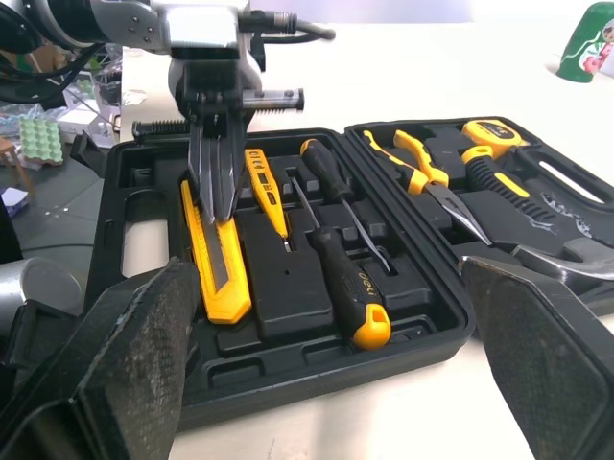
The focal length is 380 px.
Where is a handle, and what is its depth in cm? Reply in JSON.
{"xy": [361, 313], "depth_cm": 18.9}
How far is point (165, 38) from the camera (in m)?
0.204
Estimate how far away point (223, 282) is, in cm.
20.6
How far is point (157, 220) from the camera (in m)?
0.261
